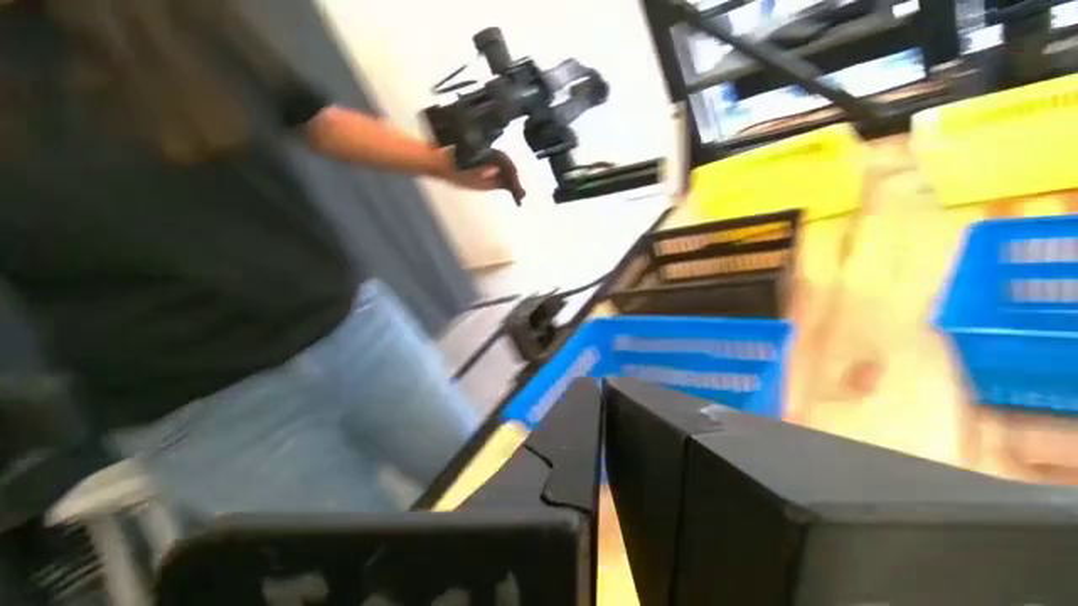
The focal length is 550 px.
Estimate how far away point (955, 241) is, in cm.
41.1
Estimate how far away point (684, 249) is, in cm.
51.0
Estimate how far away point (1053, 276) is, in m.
0.31
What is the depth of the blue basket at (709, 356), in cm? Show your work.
Actual span ≈ 15.6 cm
Edges: (538, 373), (782, 363)
Apparent span = √((782 − 538)² + (373 − 363)²) = 244 px
Depth = focal length × actual span / apparent span = 550 × 15.6 / 244 = 35.2 cm
